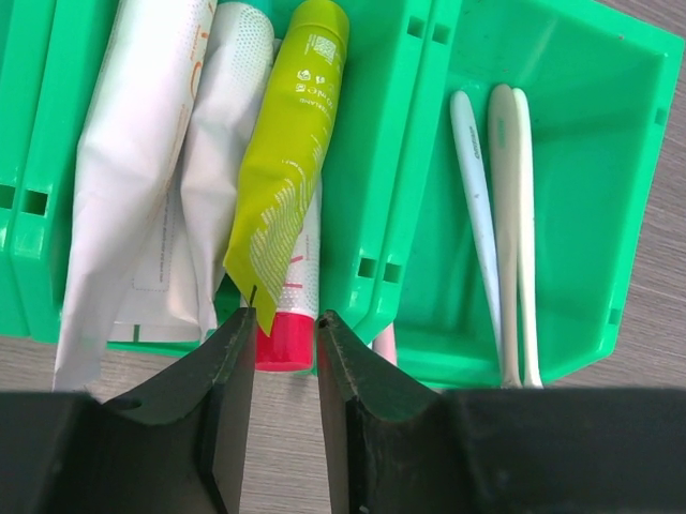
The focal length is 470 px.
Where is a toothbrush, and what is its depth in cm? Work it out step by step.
Location: (507, 111)
Opposite edges: (497, 237), (533, 235)
Apparent span = sqrt((533 - 497)^2 + (237 - 235)^2) = 36 px
Actual span: about 1.8 cm
Distance from the camera = focal length * actual span / apparent span = 470 * 1.8 / 36 = 23.5 cm
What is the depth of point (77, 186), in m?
0.143
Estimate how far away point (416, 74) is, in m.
0.168
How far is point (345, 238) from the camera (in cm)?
17.6
